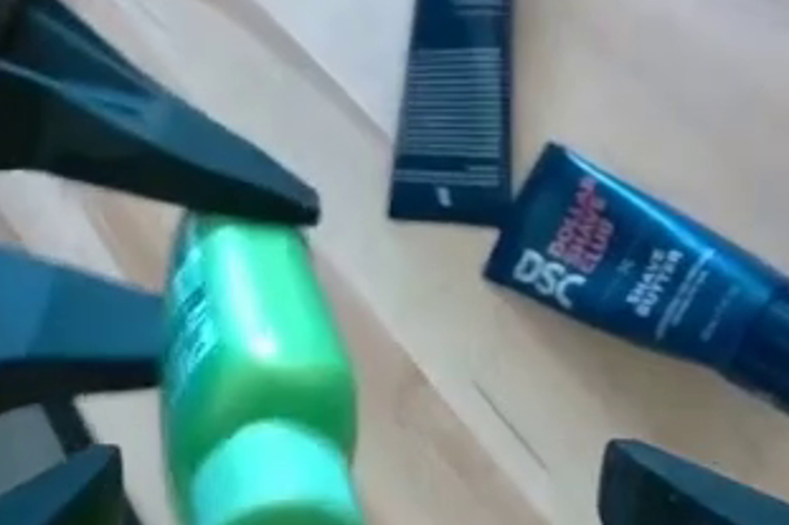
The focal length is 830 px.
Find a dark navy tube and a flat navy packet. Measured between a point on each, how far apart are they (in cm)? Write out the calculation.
Dark navy tube: pixel (676, 277), depth ≈ 21.6 cm
Flat navy packet: pixel (455, 49), depth ≈ 26.2 cm
Difference in the image plane ≈ 9.1 cm
Depth difference = 26.2 - 21.6 = 4.6 cm
Total distance = √(difference in the image plane² + depth difference²) = √(9.1² + 4.6²) = 10.2 cm
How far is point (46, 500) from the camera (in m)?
0.09
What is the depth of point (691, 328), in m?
0.21
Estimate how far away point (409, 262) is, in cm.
28.5
